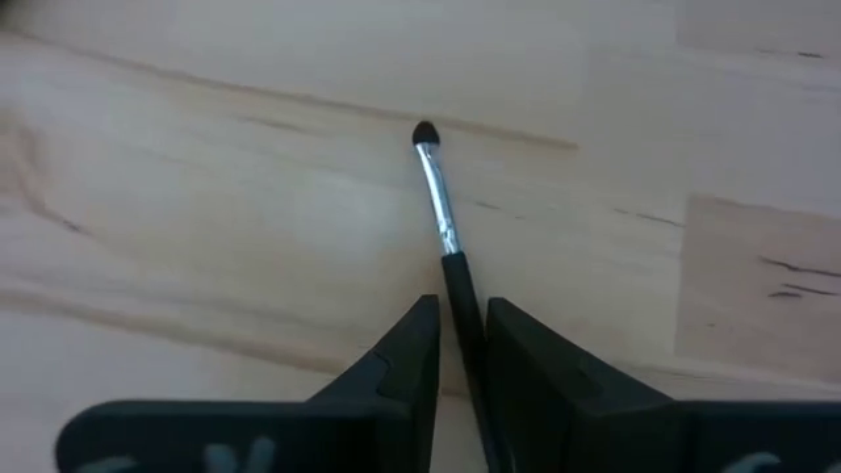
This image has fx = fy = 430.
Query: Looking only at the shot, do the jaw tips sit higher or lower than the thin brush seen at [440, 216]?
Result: lower
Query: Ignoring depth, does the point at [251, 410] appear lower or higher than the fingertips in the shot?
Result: lower
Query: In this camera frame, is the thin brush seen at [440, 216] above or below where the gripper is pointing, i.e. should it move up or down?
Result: up
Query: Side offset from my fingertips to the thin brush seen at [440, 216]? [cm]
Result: 0.6 left
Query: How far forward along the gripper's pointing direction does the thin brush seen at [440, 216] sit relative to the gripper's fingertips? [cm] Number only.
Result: 0.7
